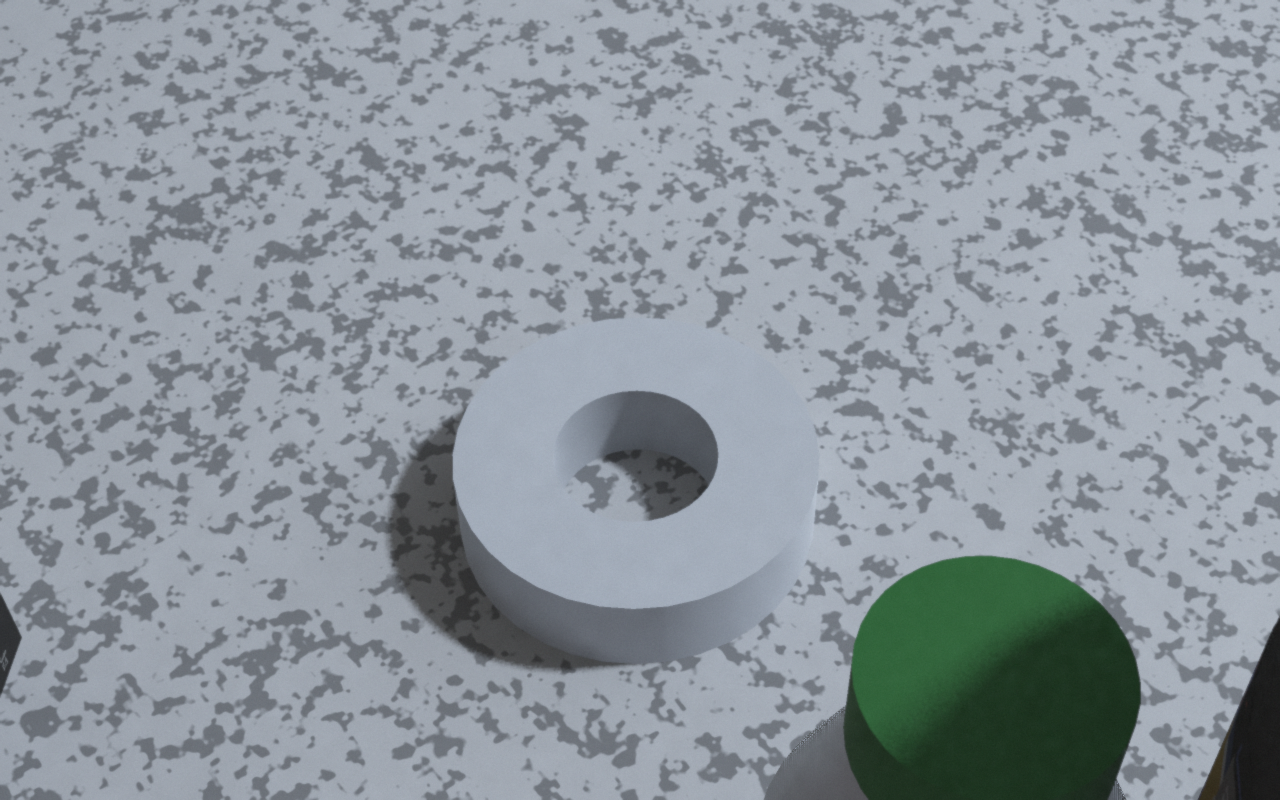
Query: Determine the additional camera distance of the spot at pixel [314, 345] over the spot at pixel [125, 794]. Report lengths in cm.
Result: ~6.8 cm
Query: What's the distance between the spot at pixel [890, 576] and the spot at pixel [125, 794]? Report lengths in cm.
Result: ~15.0 cm
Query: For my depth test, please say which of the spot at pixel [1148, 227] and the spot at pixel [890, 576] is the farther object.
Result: the spot at pixel [1148, 227]
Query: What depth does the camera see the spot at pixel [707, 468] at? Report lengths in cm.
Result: ~39.3 cm
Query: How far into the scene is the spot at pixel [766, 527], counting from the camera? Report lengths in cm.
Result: ~36.6 cm
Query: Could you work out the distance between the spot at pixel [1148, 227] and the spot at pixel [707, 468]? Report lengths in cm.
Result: ~12.4 cm
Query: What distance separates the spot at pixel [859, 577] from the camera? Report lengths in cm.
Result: ~38.1 cm
